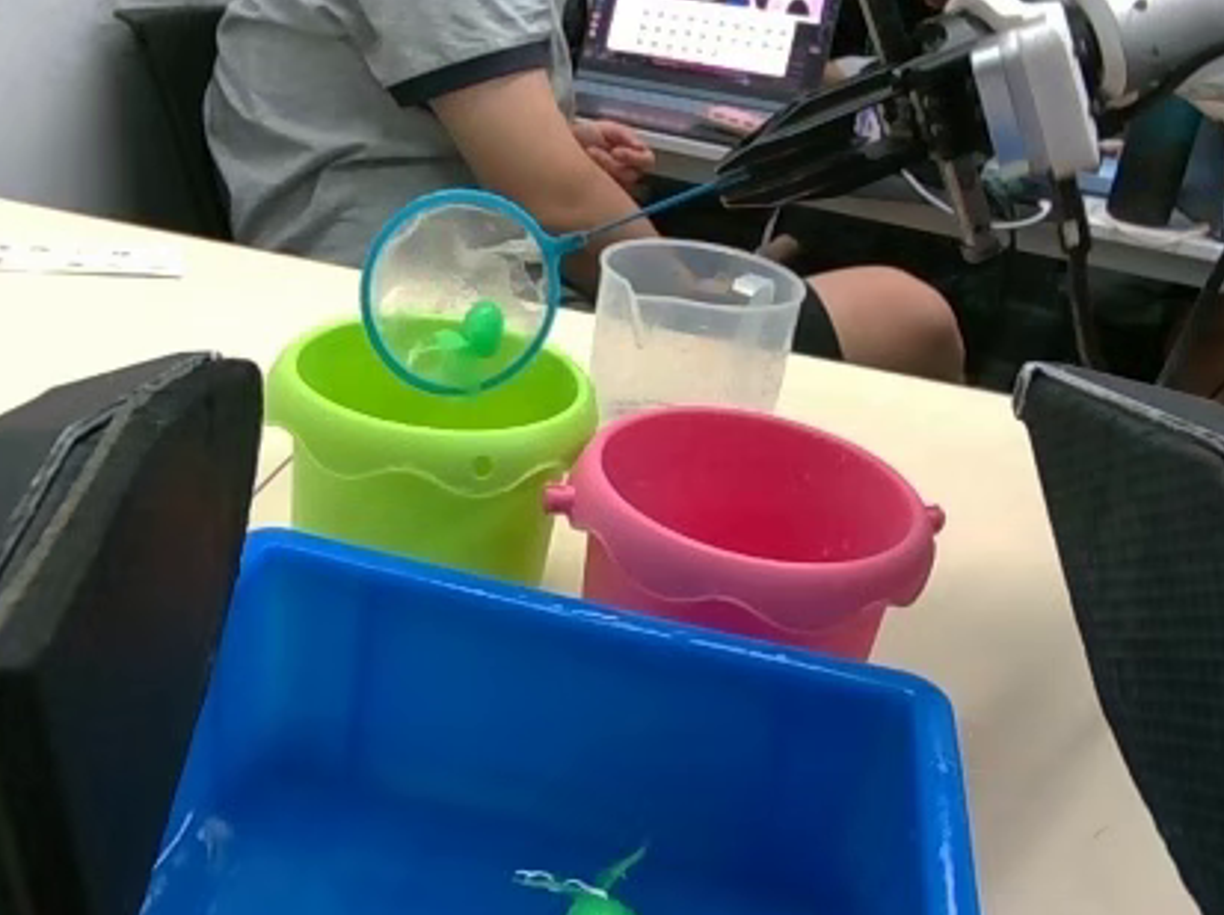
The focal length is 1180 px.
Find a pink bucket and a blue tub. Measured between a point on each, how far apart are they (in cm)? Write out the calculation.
Pink bucket: at (727, 519), depth: about 41.8 cm
Blue tub: at (419, 732), depth: about 31.8 cm
Gap in the image plane: about 10.2 cm
Depth gap = 41.8 - 31.8 = 10.0 cm
Straight-line distance = sqrt(gap in the image plane^2 + depth gap^2) = sqrt(10.2^2 + 10.0^2) = 14.3 cm
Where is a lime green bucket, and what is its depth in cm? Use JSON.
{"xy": [404, 472], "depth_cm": 36.3}
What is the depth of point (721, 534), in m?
0.419
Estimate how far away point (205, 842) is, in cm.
30.0
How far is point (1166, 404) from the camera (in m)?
0.082
